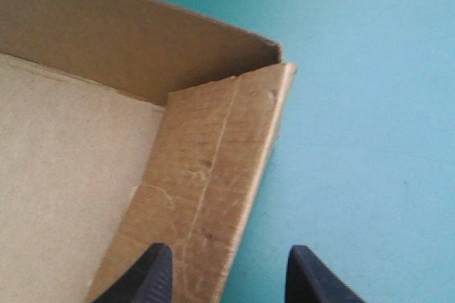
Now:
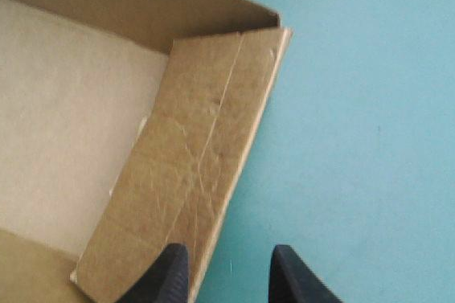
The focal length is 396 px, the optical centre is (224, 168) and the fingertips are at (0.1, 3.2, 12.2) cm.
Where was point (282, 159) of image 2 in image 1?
[291, 225]
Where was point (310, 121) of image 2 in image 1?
[323, 177]
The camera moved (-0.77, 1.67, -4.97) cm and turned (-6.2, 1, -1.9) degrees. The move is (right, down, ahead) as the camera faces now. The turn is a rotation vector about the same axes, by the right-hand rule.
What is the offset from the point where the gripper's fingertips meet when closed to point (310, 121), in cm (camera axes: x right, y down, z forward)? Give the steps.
Same point in image 1: (323, 177)
Lens distortion: small
With the camera's turn undone = (323, 177) rotated by (6.2, -1, 1.9) degrees = (316, 137)
Shift in y = 137 - 121 = 16 px
Pixels from centre = 137 - 168 = -31 px
Depth = (focal length · move down - pixels from centre · move ahead) / shift = (396 · 1.67 - (-31) · (-4.97)) / 16 = (661.32 - 154.07) / 16 = 507.25 / 16 = 31.7 cm
Right of the camera = (x - centre x) · depth / focal length = (310 - 224) · 31.7 / 396 = 6.9 cm
Down from the camera = (y - centre y) · depth / focal length = (121 - 168) · 31.7 / 396 = -3.8 cm
Offset = (right, down, depth) - fingertips = (6.9, -3.8, 31.7) - (0.1, 3.2, 12.2) = (6.8, -7.0, 19.5) cm
Is that point where the fingertips would close? no
